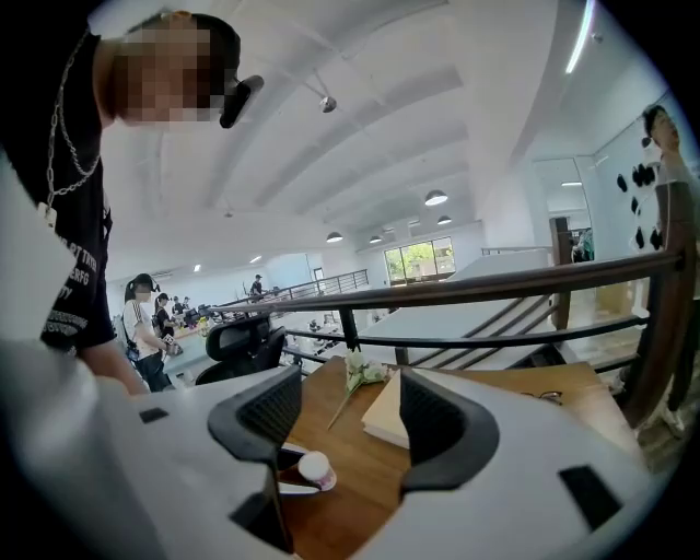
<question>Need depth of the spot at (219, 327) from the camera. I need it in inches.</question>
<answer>It's roughly 19.1 inches from the lens.</answer>
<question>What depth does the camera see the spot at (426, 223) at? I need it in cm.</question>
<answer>It's about 547.4 centimeters away.</answer>
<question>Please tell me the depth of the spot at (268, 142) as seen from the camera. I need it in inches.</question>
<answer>88.3 inches, roughly.</answer>
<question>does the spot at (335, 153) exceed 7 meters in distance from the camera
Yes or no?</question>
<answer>No</answer>
